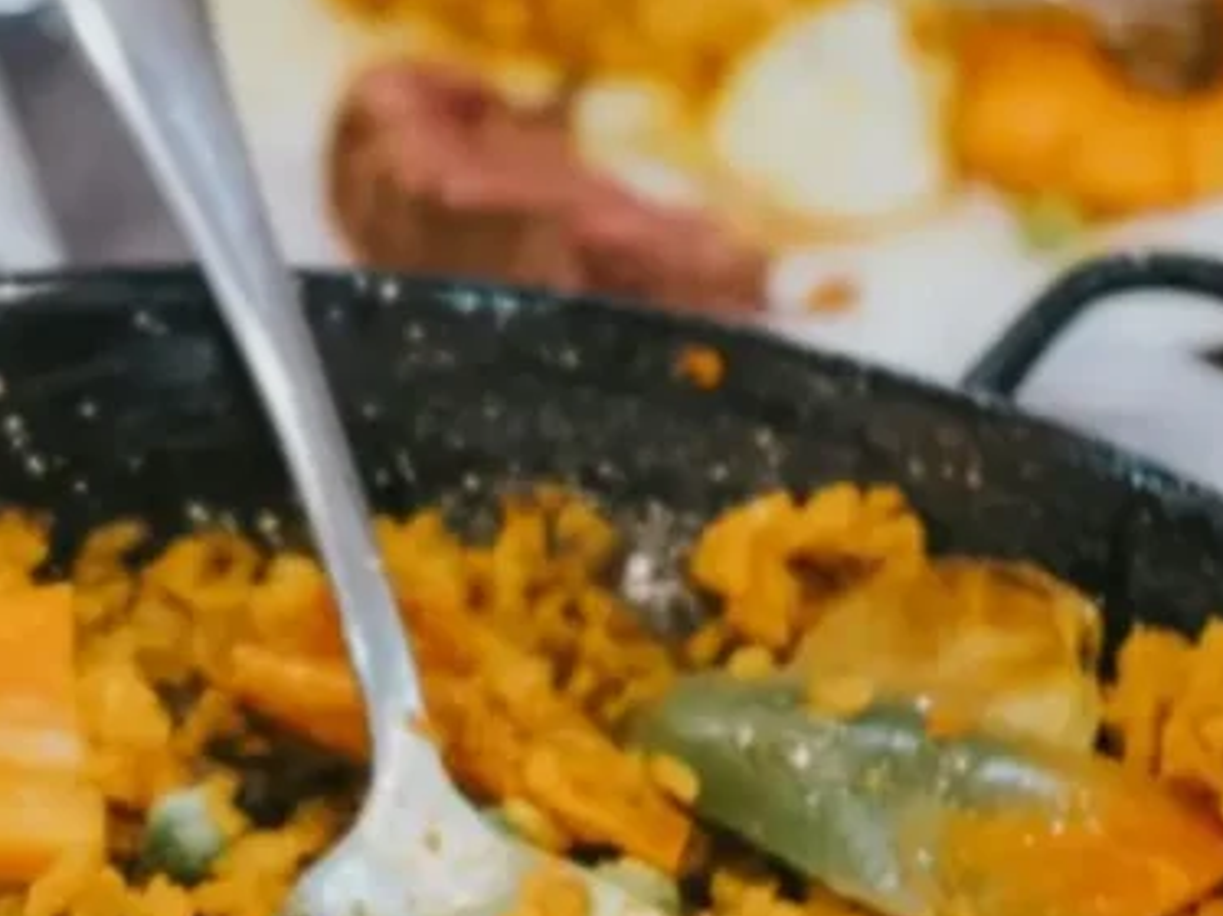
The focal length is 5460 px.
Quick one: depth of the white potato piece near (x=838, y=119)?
roughly 85.4cm
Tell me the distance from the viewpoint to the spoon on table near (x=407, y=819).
roughly 67.1cm
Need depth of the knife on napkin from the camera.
roughly 85.6cm
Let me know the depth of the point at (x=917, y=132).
roughly 85.2cm
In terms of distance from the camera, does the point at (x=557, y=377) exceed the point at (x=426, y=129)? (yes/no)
no
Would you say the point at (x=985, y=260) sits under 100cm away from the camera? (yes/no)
yes
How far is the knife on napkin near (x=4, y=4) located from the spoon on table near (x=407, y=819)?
roughly 22.3cm
